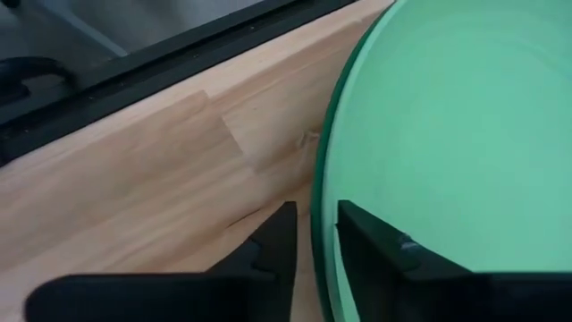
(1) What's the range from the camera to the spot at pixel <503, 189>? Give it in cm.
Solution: Looking through the camera, the spot at pixel <503, 189> is about 14.6 centimetres away.
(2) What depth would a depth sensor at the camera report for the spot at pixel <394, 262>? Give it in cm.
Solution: From the viewpoint of this photo, the spot at pixel <394, 262> is 6.2 centimetres away.
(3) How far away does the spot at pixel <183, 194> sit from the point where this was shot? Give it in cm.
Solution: From the lens, the spot at pixel <183, 194> is about 11.9 centimetres away.
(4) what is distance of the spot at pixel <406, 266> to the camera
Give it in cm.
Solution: The scene depth at the spot at pixel <406, 266> is 6.1 centimetres.
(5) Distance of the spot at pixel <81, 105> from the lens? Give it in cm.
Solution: Relative to the camera, the spot at pixel <81, 105> sits at a depth of 11.3 centimetres.
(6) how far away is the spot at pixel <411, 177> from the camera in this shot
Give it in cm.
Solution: From the viewpoint of this photo, the spot at pixel <411, 177> is 13.1 centimetres away.
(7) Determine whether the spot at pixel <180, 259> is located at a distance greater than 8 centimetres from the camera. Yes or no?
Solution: Yes.
